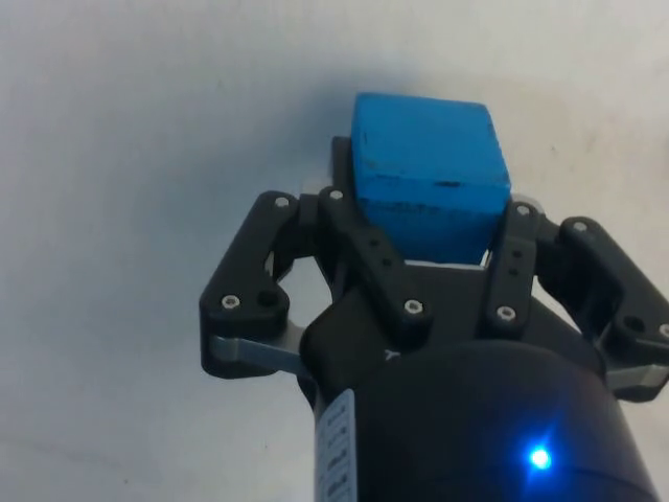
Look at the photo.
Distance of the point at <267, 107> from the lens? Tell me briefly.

Looks like 28.8 centimeters.

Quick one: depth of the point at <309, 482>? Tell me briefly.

That's 54.9 centimeters.

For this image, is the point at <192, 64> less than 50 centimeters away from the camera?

Yes

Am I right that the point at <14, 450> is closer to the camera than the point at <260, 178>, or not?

No

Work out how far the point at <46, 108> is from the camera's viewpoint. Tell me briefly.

The point at <46, 108> sits about 28.6 centimeters away.

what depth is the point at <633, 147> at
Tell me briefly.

I'd estimate 31.1 centimeters.

